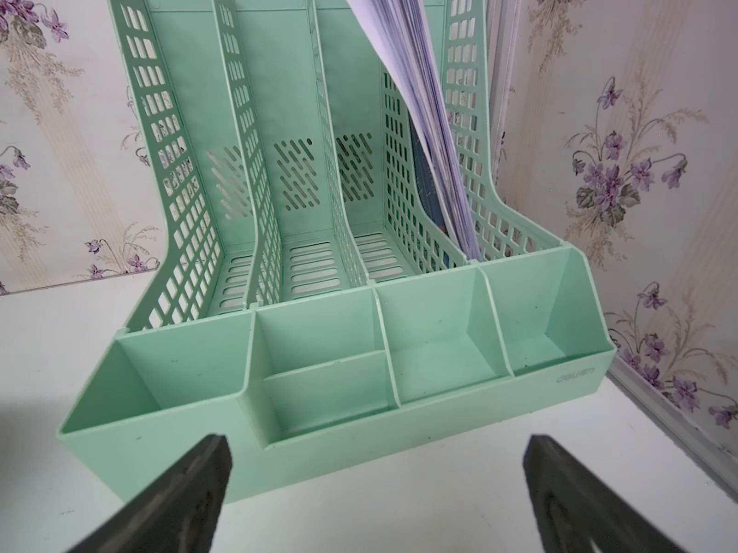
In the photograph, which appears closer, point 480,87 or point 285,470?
point 285,470

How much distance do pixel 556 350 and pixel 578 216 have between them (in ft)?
0.55

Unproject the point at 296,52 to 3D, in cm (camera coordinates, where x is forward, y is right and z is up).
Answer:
(35.2, -8.3, 23.8)

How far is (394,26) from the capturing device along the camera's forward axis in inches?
7.39

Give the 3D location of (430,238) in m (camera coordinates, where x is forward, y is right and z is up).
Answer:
(0.299, 0.059, 0.035)

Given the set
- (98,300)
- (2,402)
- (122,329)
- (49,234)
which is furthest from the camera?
(49,234)

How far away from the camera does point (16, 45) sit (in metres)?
0.34

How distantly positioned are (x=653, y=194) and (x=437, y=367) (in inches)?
9.49

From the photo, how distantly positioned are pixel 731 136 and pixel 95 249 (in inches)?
28.06

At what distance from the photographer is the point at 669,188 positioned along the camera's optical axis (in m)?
0.26

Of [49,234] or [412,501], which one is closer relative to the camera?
[412,501]

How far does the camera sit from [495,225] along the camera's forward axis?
13.38 inches

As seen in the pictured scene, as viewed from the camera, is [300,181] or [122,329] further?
[300,181]

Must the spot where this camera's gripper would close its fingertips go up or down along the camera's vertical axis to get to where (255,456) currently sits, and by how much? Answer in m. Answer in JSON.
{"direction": "down", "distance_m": 0.047}

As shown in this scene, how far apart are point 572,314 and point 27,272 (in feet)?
2.29

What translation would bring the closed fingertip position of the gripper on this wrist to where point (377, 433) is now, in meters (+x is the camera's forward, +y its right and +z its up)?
(0.104, 0.005, -0.044)

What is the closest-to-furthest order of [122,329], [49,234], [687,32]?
1. [122,329]
2. [687,32]
3. [49,234]

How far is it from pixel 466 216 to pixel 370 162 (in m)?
0.20

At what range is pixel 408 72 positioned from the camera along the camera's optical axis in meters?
0.20

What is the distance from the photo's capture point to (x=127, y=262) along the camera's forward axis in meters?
0.48

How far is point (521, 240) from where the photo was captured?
0.941ft

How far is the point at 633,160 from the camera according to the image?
0.29 meters

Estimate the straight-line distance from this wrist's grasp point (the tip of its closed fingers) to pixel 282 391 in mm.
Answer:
118

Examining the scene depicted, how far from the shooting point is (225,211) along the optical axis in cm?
40.9

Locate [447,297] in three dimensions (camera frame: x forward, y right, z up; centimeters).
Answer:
(23.8, 6.0, -1.5)

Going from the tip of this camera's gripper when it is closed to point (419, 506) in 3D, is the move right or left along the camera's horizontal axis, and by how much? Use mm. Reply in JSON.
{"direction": "right", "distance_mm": 30}

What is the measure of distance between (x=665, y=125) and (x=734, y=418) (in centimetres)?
22.1
